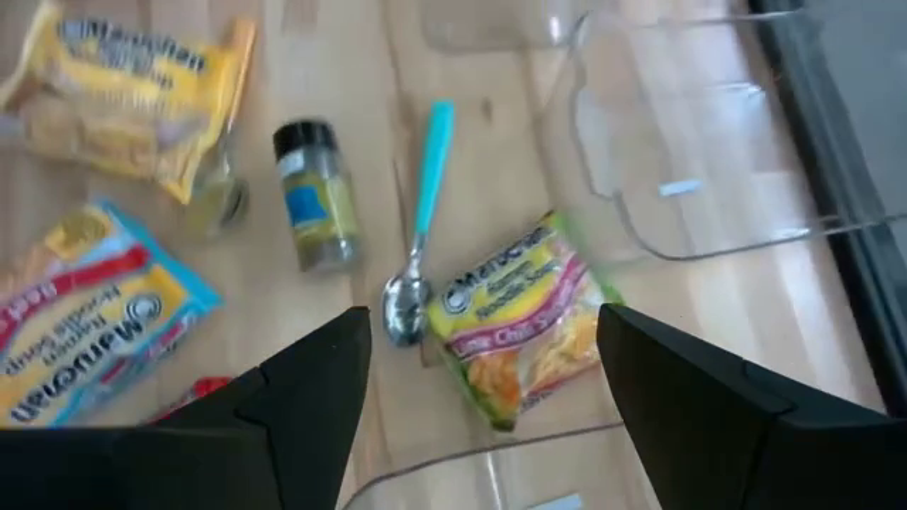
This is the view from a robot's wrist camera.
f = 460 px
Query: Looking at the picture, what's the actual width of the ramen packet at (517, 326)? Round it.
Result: Roughly 12 cm.
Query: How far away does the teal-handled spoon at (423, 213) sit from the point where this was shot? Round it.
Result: Roughly 35 cm.
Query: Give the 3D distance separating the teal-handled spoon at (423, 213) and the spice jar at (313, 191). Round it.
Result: Roughly 8 cm.
